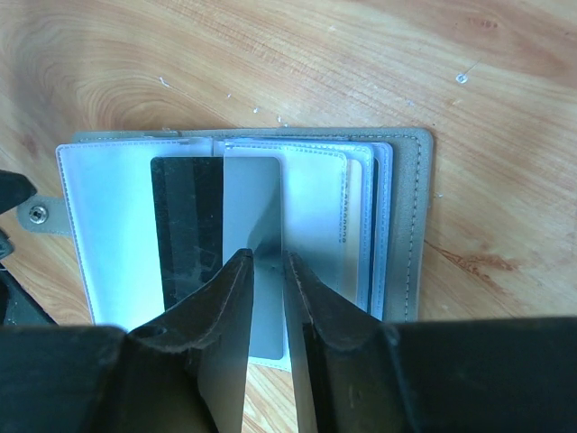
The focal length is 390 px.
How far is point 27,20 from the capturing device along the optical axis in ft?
0.707

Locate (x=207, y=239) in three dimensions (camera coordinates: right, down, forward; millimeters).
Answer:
(-33, 9, 157)

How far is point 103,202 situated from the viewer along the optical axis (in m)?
0.173

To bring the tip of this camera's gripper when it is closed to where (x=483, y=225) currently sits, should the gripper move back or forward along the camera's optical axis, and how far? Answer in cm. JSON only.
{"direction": "back", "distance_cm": 2.2}

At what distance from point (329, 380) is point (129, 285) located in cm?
14.8

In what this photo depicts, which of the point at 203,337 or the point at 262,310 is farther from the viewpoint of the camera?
the point at 262,310

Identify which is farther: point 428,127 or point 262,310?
point 262,310

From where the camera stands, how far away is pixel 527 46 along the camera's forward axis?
0.364 ft

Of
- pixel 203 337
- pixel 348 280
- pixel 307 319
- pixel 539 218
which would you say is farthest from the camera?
pixel 348 280

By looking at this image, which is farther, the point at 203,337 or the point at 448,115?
the point at 448,115

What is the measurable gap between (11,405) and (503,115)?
0.131 meters

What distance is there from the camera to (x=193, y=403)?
5.6 centimetres

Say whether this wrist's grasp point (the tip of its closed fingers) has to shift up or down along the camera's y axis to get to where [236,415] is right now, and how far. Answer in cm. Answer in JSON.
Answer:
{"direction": "down", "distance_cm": 3.3}

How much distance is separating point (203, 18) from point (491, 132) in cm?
12.0

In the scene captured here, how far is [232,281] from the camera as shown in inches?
4.16

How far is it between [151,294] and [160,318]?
0.335ft

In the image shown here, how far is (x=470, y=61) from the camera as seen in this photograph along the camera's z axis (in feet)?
0.389

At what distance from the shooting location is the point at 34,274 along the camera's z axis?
0.273 meters

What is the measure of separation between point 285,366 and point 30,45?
0.230m

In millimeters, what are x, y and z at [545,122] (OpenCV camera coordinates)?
(74, -27, 113)

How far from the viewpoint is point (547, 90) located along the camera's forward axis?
111 millimetres

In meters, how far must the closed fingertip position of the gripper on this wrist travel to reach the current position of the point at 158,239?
0.048

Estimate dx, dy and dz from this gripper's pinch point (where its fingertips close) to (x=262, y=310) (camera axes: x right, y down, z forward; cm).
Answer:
(0.1, 2.1, 0.9)

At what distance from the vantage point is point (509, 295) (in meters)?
0.127

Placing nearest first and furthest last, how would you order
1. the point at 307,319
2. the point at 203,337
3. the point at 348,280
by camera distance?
the point at 203,337 < the point at 307,319 < the point at 348,280

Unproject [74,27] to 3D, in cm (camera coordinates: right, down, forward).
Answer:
(-11.3, -10.0, 19.8)

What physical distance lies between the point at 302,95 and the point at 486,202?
0.074m
